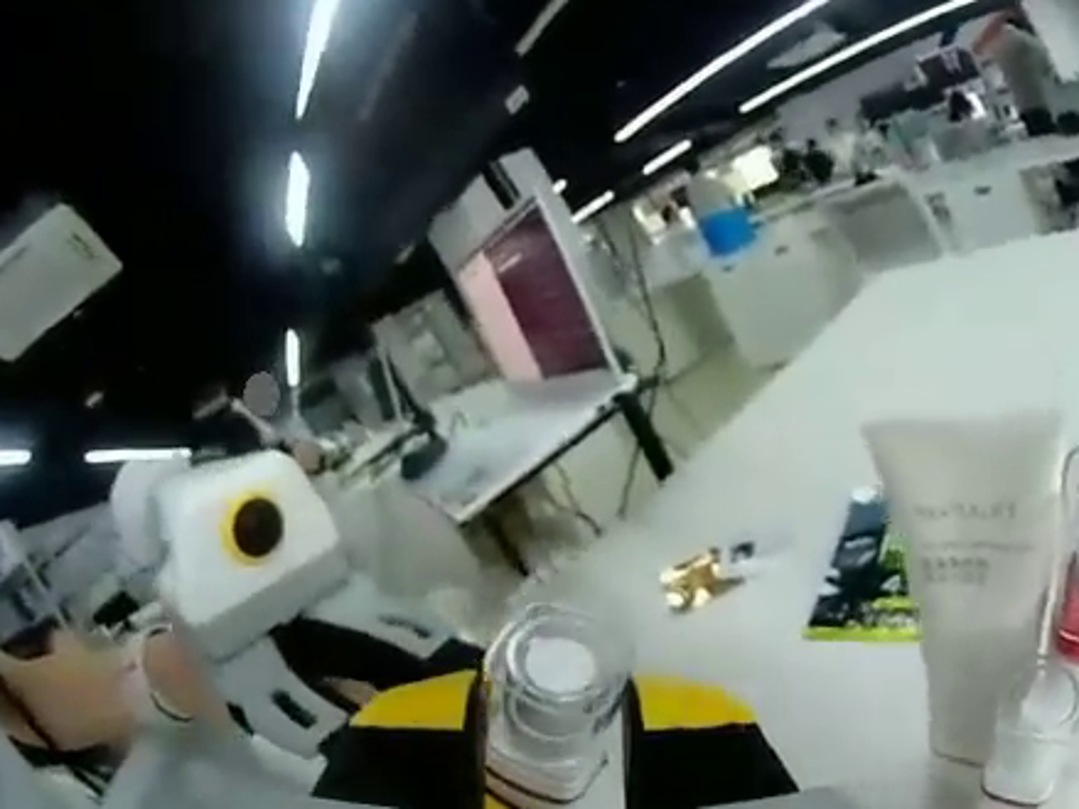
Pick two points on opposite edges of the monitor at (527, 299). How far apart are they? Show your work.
True span ≈ 21.5 cm
Endpoints: (500, 226), (557, 375)
Apparent span = √((557 − 500)² + (375 − 226)²) = 160 px
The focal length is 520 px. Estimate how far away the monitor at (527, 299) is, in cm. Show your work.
Depth = focal length × true span ÷ apparent span = 520 × 21.5 ÷ 160 = 69.9 cm
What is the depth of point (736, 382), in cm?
305.8
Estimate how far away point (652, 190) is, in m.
4.897
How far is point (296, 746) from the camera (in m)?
0.128
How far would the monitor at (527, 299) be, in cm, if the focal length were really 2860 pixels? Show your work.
Depth = focal length × true span ÷ apparent span = 2860 × 21.5 ÷ 160 = 384.3 cm
